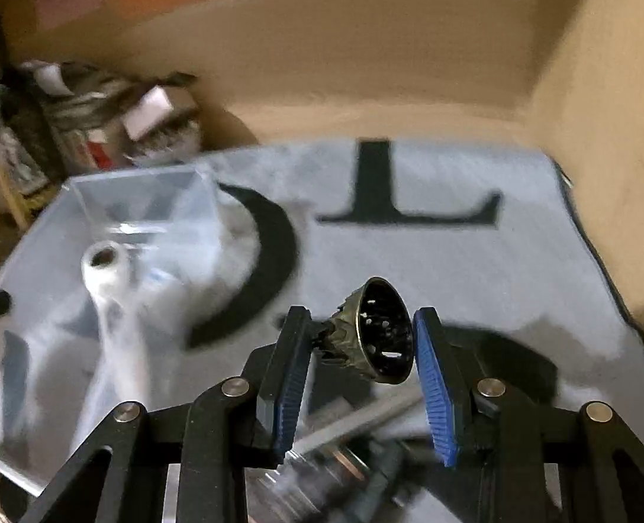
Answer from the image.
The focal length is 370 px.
Q1. What's the depth to the small bronze perforated cup at (378, 331) (centimeters)? Leave out the unit.
A1. 12.5

Q2. What's the range from the camera to the box at (144, 194) (centimeters)? Leave out the unit.
A2. 29.9

Q3. Now determine: point (384, 160) or point (284, 124), which is farther from the camera?
A3. point (284, 124)

Q4. Could you estimate how far point (151, 474) is from the camera (centimeters)? Leave out the unit.
A4. 6.4

Q5. Does point (216, 417) sit beyond the 13 centimetres mark from the camera? (yes/no)
A5. No.

